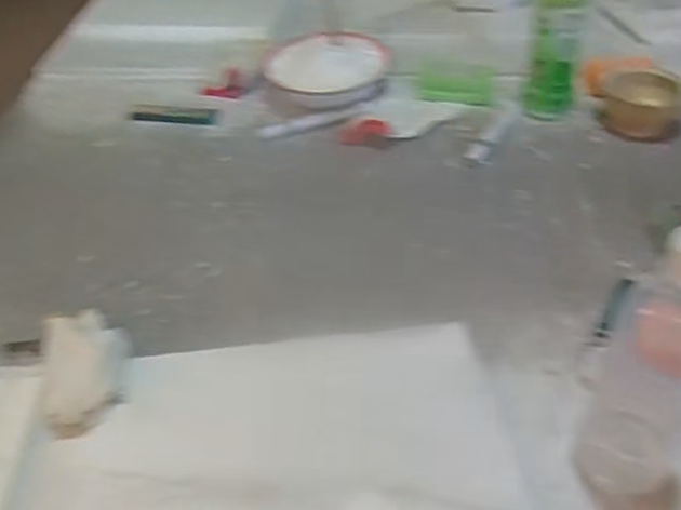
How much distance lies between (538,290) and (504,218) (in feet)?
0.37

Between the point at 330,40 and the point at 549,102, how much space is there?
0.30m

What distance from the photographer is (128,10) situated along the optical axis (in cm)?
114.0

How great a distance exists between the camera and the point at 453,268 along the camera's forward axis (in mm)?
684

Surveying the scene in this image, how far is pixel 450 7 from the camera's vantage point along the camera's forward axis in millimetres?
1125

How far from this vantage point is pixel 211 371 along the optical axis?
571 mm

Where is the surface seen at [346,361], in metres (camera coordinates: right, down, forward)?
(0.005, 0.083, 0.563)

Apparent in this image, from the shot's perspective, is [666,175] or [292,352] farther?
[666,175]

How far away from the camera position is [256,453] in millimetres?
522

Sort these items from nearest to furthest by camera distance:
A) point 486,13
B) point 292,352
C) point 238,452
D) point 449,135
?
1. point 238,452
2. point 292,352
3. point 449,135
4. point 486,13

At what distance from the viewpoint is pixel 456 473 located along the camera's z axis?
19.64 inches

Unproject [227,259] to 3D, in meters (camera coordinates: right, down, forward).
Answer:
(-0.110, 0.005, 0.703)

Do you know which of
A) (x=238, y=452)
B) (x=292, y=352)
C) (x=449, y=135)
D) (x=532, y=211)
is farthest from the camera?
(x=449, y=135)

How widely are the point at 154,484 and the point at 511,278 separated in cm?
36.5

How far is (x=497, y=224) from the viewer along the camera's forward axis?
0.75 metres

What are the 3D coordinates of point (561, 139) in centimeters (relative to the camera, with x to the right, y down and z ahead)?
(26.1, -13.6, 85.2)

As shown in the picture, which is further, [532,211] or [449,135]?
[449,135]

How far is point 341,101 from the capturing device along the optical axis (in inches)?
35.94

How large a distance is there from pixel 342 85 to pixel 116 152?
0.29 metres

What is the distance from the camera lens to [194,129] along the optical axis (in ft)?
2.95

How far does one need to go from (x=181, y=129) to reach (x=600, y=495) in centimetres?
63.6

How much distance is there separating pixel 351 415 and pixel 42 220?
0.40 m

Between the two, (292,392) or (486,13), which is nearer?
(292,392)
